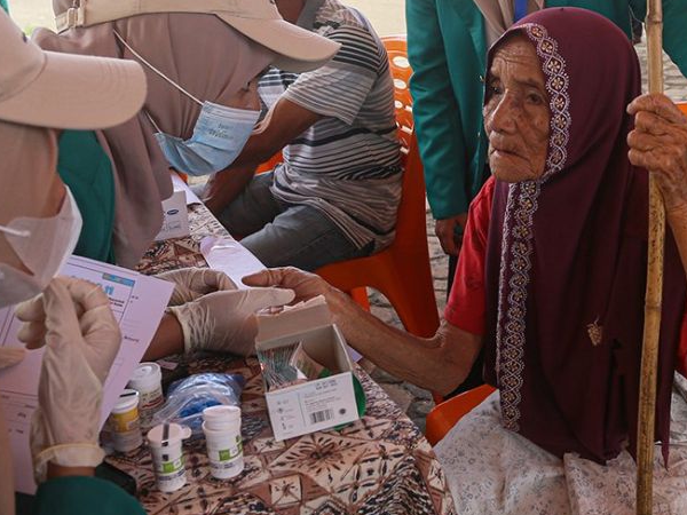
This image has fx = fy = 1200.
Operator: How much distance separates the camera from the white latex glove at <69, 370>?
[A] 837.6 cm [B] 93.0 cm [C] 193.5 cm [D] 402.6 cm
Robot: [B]
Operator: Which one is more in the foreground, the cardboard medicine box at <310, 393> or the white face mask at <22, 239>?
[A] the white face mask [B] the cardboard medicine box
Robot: [A]
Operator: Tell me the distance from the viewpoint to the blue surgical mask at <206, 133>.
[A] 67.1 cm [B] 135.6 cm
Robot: [B]
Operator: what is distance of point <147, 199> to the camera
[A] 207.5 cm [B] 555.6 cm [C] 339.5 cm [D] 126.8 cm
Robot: [D]
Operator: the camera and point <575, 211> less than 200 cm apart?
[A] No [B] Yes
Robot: [B]
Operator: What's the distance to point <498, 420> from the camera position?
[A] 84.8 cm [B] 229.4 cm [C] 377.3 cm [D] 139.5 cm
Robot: [D]
